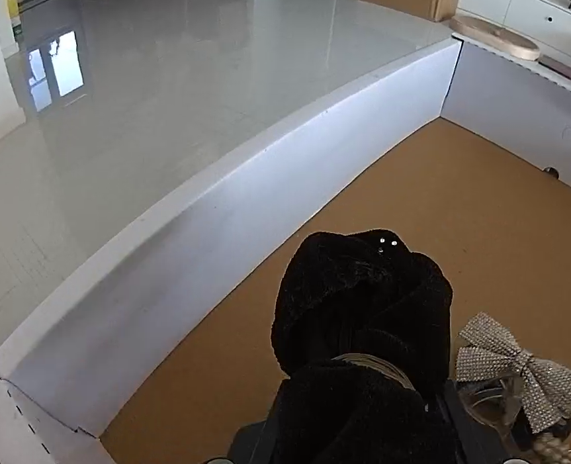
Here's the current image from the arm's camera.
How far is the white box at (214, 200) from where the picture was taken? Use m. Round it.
0.22

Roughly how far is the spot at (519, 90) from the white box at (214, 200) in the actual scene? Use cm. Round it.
33

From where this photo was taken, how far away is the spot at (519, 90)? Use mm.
353

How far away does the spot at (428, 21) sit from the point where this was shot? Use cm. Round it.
238

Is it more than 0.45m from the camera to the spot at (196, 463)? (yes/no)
No

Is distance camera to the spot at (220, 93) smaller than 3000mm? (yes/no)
Yes

